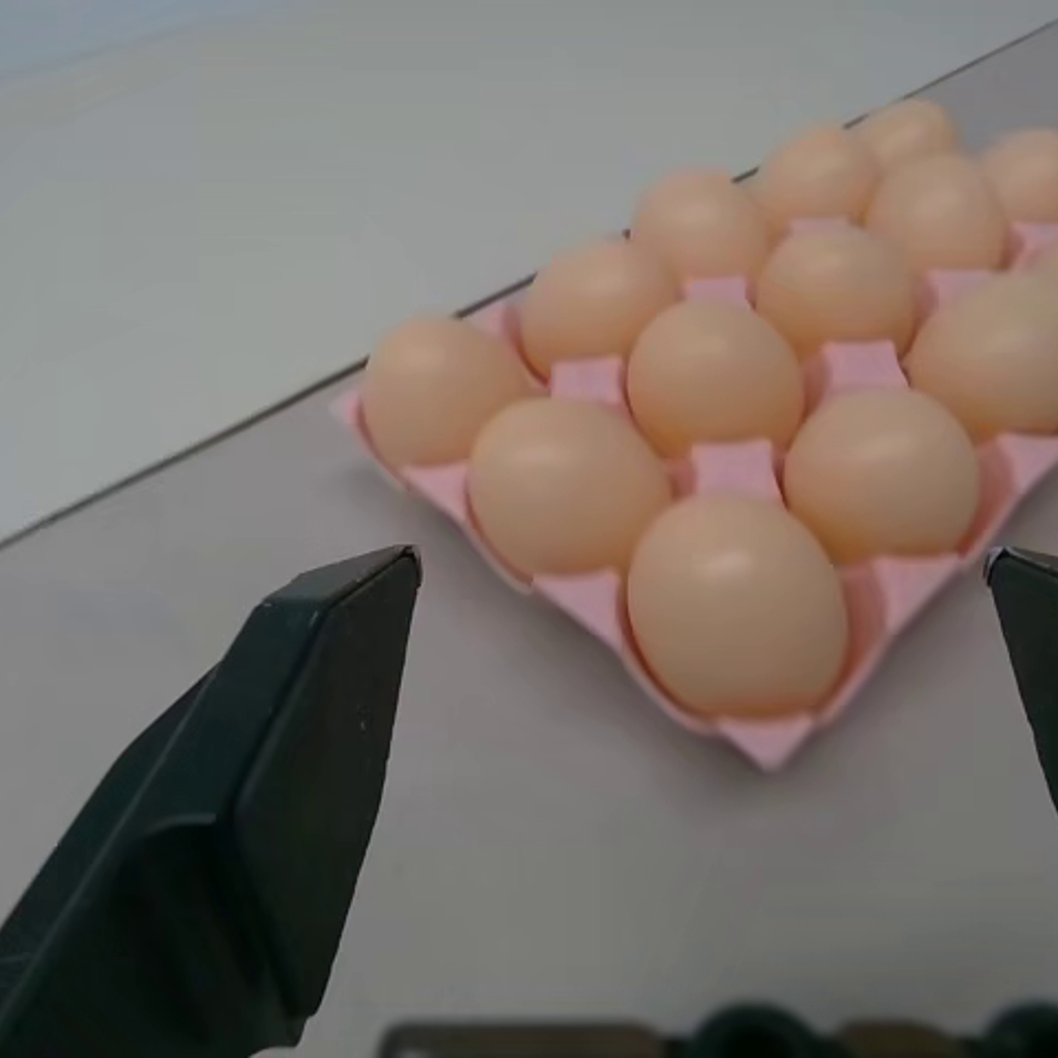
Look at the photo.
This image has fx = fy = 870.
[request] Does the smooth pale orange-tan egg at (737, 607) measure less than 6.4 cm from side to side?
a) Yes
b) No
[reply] a
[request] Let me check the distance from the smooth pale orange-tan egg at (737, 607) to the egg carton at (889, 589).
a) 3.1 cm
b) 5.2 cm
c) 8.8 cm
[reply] a
